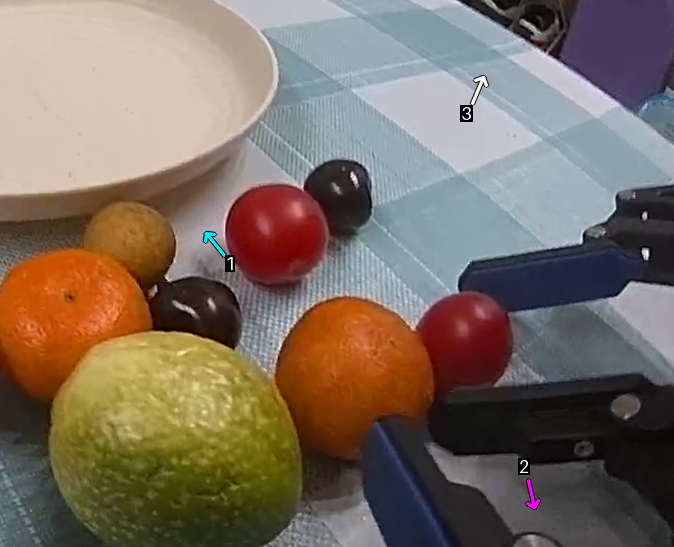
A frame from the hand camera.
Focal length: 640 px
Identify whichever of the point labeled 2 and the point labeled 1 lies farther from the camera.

the point labeled 1

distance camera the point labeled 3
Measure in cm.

40.1 cm

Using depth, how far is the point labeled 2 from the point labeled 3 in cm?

29.5 cm

